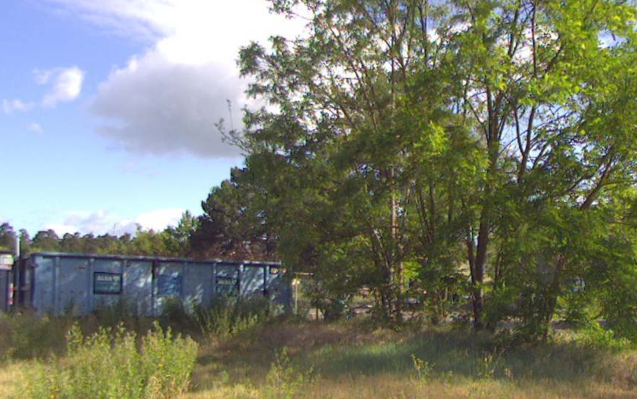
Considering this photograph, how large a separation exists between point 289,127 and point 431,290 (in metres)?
4.81

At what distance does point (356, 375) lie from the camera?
9.63 metres

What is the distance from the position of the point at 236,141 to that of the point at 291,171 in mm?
3382

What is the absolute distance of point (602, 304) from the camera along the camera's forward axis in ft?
38.7

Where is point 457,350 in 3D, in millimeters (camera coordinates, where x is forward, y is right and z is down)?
(11409, 2253, 2339)

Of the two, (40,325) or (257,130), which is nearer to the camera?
(40,325)

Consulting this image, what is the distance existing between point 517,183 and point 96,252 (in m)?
10.1

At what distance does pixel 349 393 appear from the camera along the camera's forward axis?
8.58 m

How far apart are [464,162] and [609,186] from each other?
3.91 metres

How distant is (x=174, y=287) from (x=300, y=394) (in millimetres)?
10286

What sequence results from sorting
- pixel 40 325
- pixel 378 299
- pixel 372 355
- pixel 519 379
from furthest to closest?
pixel 378 299 → pixel 40 325 → pixel 372 355 → pixel 519 379

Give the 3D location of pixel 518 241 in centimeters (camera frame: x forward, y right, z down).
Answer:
(1003, 281, 56)

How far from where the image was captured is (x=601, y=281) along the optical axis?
10.4 metres

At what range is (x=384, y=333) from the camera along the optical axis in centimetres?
1298

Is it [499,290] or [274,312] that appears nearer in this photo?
[499,290]

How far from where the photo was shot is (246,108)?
18.3 m

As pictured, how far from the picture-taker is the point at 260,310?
1633cm

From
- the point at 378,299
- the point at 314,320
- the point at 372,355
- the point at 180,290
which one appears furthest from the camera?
the point at 180,290

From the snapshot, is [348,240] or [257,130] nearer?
[257,130]

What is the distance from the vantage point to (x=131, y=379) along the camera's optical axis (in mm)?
7614

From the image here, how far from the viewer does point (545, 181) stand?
1136 centimetres

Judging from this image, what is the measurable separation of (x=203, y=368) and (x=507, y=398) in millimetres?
4474

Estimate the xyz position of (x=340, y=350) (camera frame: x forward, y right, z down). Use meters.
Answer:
(11.52, 0.36, 2.34)
